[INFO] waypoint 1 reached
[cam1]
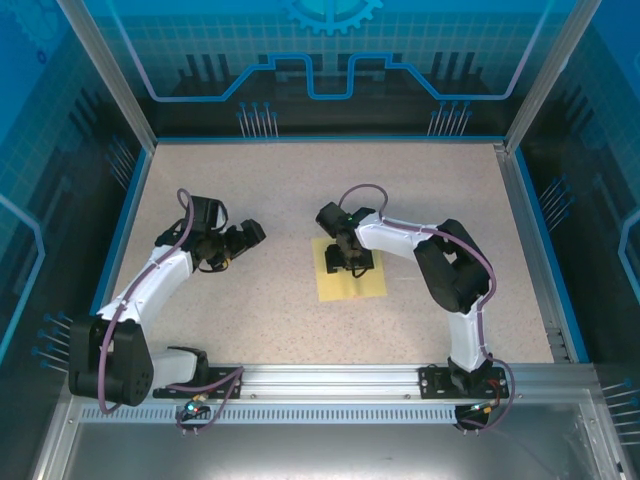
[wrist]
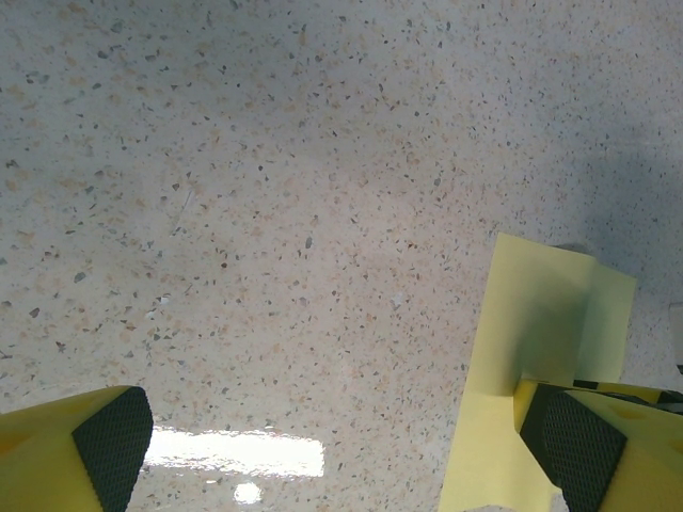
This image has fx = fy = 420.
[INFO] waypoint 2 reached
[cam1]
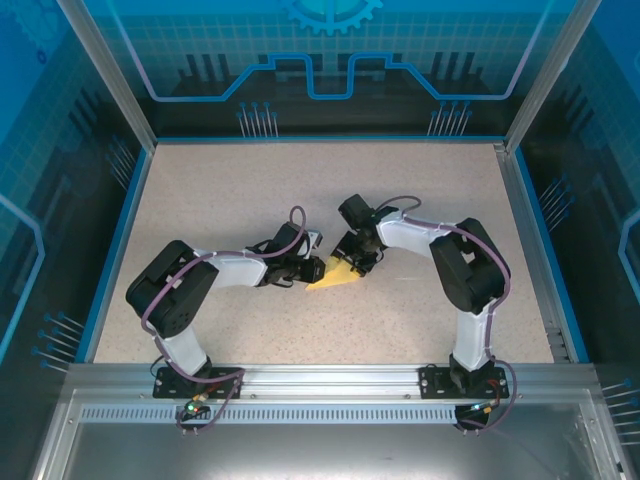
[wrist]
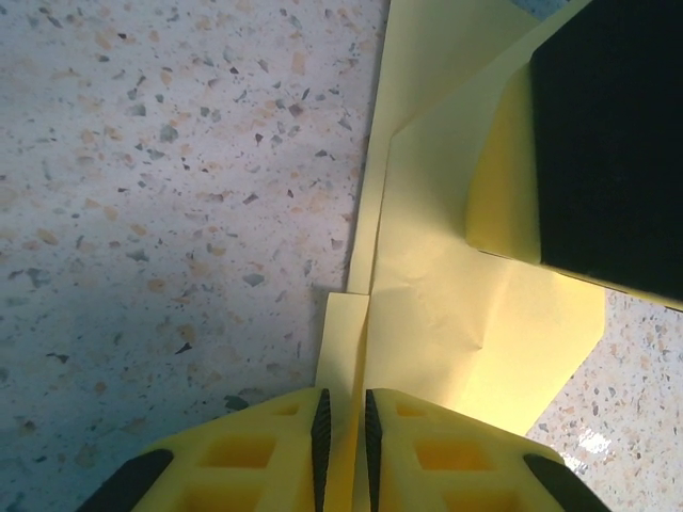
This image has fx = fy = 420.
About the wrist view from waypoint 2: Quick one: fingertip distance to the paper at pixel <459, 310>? Roughly 4.0 centimeters.
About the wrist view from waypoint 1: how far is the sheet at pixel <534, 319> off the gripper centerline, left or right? It's 13.1 centimeters to the right.
